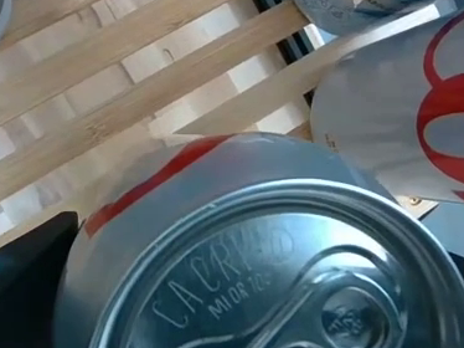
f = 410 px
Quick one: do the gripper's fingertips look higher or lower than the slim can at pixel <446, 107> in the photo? lower
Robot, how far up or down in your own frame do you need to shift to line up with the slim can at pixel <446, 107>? 3.2 cm up
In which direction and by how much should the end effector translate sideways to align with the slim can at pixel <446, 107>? 6.1 cm right
